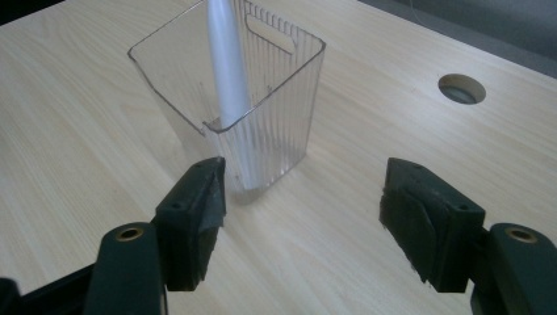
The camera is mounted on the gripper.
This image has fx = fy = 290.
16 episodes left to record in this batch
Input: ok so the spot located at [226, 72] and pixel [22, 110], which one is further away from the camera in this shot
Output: pixel [22, 110]
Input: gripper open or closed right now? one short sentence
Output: The gripper is open.
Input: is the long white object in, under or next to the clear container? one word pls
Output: In
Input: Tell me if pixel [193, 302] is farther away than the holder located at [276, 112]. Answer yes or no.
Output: yes
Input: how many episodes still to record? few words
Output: 16 episodes
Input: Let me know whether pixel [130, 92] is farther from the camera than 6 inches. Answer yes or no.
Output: yes
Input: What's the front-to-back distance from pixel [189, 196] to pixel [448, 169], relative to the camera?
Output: approx. 7.2 inches
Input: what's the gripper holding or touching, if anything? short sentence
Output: It isn't holding or touching anything.
